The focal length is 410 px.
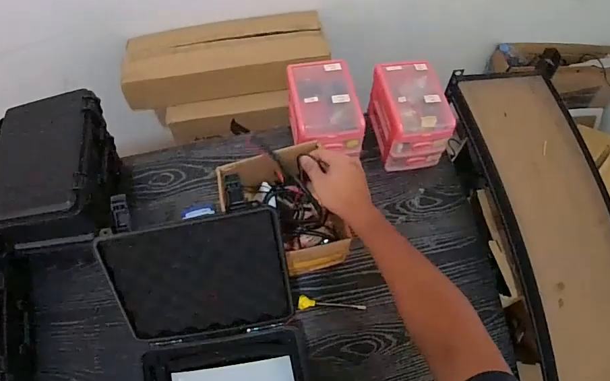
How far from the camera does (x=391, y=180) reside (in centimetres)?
89.2

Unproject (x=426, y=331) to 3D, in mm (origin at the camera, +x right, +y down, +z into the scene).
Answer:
(149, 168, 462)

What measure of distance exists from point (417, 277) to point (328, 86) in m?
0.494

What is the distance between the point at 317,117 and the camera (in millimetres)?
786

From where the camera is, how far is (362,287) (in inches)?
31.42

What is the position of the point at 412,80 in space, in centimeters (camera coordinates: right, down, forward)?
(23.0, -22.7, 82.7)

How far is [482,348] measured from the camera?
1.362ft

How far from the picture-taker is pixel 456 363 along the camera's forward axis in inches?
16.45

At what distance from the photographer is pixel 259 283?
0.620m

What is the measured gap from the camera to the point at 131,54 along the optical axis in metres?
1.055

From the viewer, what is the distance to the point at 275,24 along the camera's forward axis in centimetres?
111.0

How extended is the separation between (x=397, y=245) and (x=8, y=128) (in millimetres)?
734

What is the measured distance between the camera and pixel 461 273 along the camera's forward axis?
81.4 cm

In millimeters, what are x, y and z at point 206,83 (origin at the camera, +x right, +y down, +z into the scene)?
(-259, -285, 1049)
